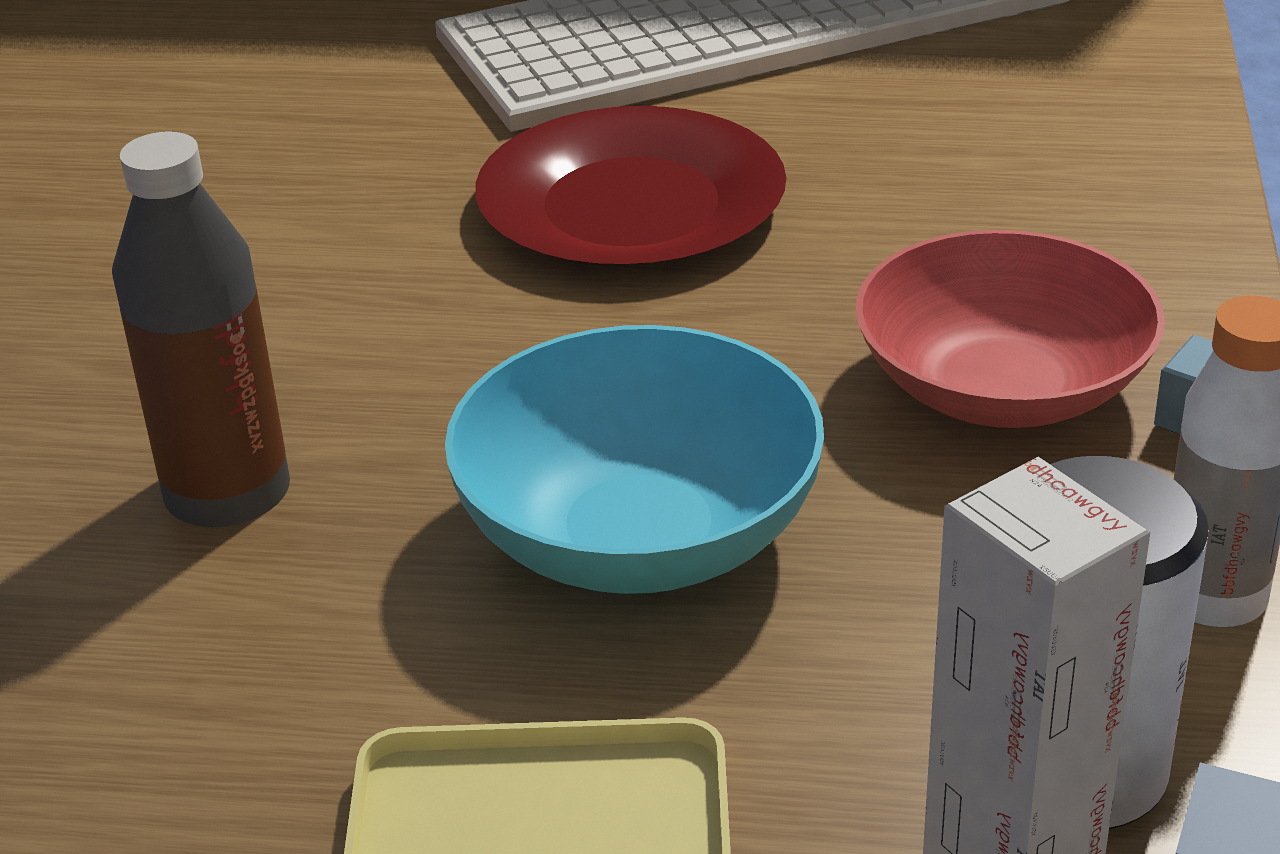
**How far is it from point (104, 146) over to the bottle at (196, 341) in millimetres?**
371 millimeters

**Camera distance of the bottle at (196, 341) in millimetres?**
834 millimeters

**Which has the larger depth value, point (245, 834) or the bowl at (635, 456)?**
the bowl at (635, 456)

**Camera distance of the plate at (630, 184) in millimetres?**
1100 millimeters

